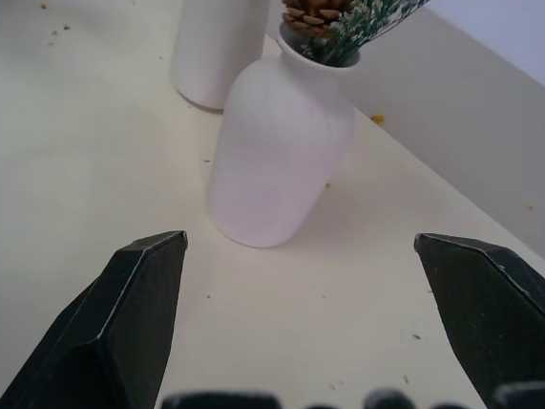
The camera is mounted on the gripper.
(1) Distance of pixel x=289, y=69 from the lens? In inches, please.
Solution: Approximately 7.3 in
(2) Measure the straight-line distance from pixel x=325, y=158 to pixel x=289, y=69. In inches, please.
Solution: Approximately 2.0 in
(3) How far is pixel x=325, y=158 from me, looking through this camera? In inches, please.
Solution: Approximately 8.1 in
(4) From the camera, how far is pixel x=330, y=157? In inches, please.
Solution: Approximately 8.2 in
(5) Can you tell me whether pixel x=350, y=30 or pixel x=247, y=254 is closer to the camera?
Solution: Pixel x=350, y=30
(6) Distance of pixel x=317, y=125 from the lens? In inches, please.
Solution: Approximately 7.5 in
